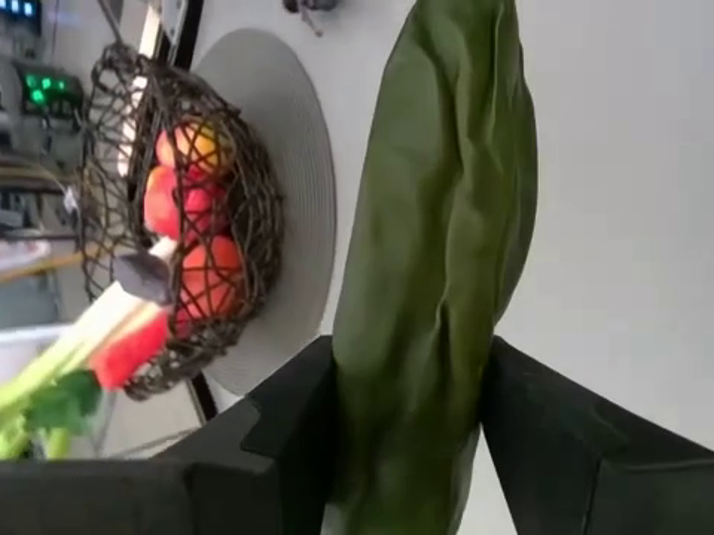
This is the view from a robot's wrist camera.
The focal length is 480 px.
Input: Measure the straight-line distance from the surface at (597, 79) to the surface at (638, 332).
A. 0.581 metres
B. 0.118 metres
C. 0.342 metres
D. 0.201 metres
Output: B
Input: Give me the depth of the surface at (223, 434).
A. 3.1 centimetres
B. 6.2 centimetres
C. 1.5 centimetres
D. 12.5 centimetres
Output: B
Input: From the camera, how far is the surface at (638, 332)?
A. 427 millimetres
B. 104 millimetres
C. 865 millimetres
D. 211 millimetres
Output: D
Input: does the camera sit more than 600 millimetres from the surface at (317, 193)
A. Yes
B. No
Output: B
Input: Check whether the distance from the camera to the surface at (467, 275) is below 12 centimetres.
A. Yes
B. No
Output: A
